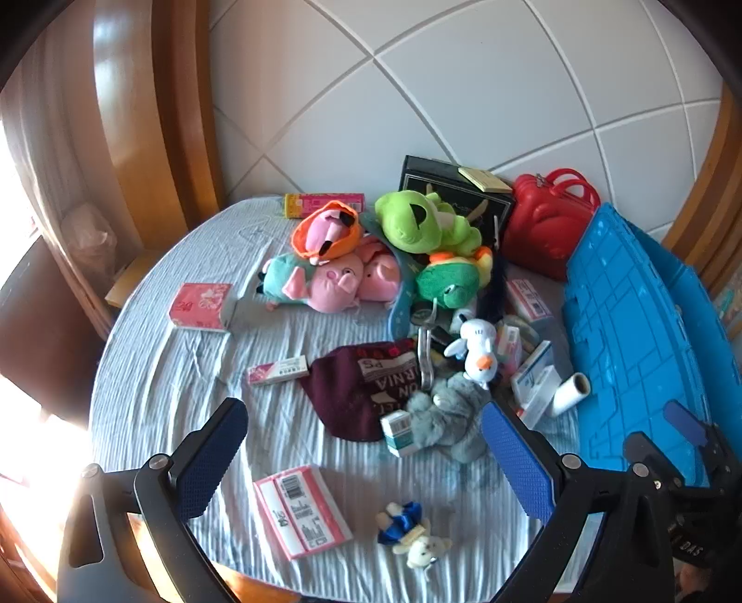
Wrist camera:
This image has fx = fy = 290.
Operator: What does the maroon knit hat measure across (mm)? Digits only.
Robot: 167
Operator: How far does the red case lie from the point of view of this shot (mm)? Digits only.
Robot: 549
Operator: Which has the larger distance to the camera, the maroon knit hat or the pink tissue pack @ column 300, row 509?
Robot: maroon knit hat
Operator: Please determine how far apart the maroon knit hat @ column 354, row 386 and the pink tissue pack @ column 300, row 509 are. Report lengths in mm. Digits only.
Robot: 191
